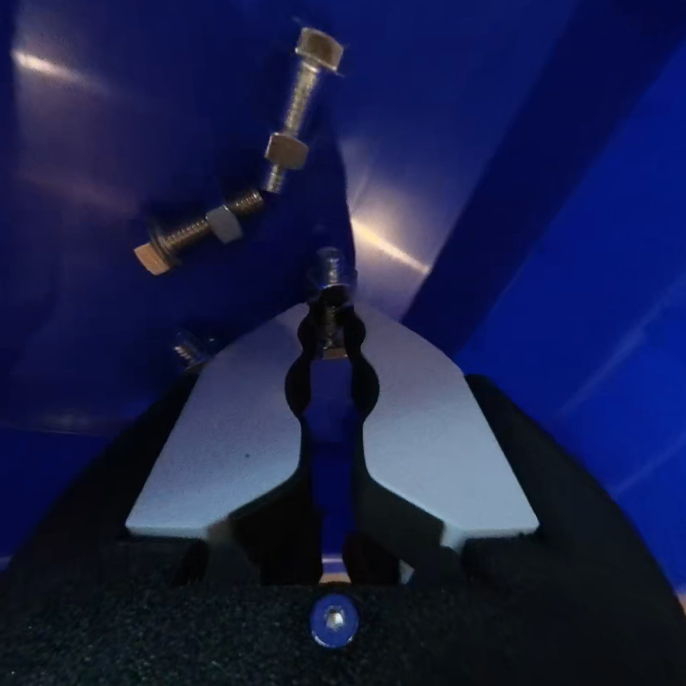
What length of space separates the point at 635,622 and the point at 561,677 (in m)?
0.016

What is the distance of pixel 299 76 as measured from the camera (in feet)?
0.320

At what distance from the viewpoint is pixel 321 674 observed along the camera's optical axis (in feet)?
0.144

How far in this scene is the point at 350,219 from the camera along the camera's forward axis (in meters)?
0.133

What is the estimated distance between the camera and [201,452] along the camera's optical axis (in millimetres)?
74

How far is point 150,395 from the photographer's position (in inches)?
6.15

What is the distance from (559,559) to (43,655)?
0.068m

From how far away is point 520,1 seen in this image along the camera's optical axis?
10.7cm

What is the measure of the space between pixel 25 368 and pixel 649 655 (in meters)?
0.174

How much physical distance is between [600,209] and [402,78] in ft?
0.255

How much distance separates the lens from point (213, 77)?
3.99 inches

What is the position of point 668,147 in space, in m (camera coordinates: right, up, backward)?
(0.095, 0.057, -0.120)

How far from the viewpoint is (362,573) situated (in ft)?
0.458

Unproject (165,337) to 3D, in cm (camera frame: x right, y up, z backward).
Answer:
(-6.4, 0.2, -14.3)

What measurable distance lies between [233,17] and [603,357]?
0.455 feet

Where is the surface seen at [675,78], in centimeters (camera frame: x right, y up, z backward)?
(9.7, 7.8, -12.1)

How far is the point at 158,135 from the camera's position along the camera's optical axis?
106mm
